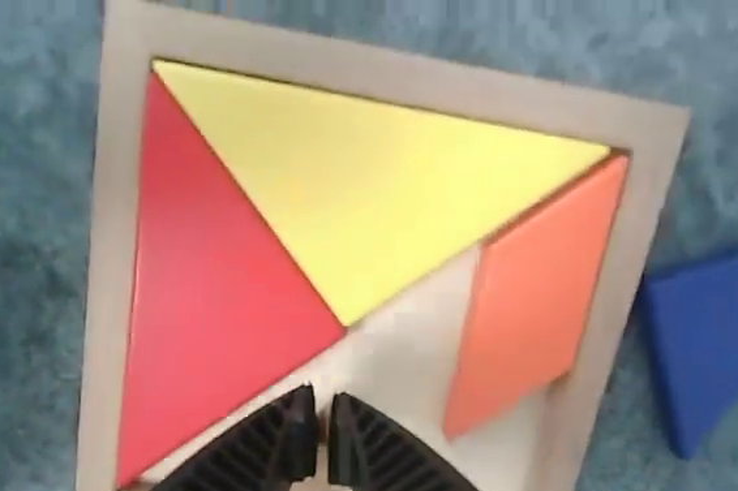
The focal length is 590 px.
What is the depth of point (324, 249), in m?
0.13
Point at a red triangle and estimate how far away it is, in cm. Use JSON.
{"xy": [210, 274], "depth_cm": 13.2}
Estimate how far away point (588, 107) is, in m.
0.12
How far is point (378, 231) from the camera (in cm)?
12.9
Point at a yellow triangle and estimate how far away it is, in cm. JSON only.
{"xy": [378, 182], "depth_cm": 12.6}
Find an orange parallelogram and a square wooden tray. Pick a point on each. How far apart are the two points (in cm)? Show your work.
Orange parallelogram: at (535, 300), depth ≈ 13.4 cm
Square wooden tray: at (378, 72), depth ≈ 12.0 cm
Gap across the image ≈ 5.8 cm
Depth gap = 13.4 − 12.0 = 1.4 cm
Straight-line distance = √(gap across the image² + depth gap²) = √(5.8² + 1.4²) = 6.0 cm
